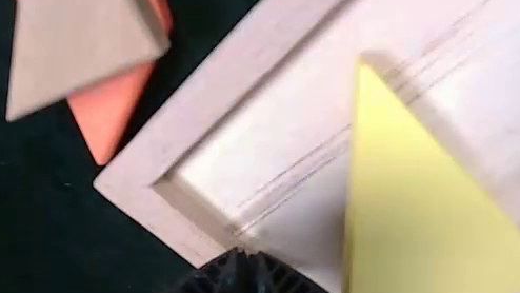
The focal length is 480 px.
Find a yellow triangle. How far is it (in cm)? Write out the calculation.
Pixel: (423, 228)
Opposite edges: (344, 266), (458, 162)
Size in pixels = √((458 - 344)² + (266 - 162)²) = 154 px
True size ≈ 3.9 cm
Distance from the camera = focal length · true size / size in pixels = 480 · 3.9 / 154 = 12.2 cm
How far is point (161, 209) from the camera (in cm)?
11.6
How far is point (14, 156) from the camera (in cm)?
11.4
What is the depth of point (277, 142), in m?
0.109
